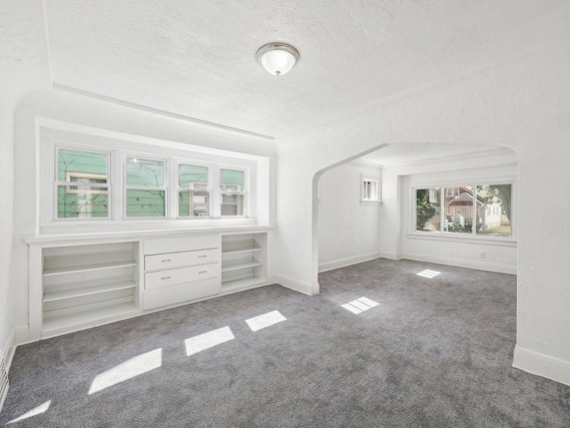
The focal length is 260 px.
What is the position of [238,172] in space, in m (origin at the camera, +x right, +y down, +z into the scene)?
(-0.89, -0.81, 5.18)

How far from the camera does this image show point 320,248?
19.2ft

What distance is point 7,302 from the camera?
2.58 meters

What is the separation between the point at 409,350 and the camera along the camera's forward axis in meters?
2.54

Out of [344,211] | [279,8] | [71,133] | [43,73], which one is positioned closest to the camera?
[279,8]

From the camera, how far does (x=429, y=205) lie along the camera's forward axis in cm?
699

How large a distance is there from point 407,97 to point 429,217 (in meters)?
5.04

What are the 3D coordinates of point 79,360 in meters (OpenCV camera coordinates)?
(-1.88, 1.35, 2.48)

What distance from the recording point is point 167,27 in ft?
6.13

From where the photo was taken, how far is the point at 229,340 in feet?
9.14

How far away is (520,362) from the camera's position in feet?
7.22

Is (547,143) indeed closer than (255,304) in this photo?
Yes

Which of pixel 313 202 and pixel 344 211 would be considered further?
pixel 344 211

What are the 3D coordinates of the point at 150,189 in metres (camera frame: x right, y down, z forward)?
(-2.09, -0.38, 4.18)

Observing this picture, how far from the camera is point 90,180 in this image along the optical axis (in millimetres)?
3696

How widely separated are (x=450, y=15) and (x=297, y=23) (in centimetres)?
102

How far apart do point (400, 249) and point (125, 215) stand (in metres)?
6.57

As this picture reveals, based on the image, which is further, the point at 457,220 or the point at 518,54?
the point at 457,220

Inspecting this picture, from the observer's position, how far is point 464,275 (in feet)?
17.5

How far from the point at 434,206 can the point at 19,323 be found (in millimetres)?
7990

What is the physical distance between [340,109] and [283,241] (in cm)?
244

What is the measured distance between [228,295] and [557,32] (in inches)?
181

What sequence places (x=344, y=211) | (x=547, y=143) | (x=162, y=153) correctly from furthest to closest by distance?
(x=344, y=211) → (x=162, y=153) → (x=547, y=143)
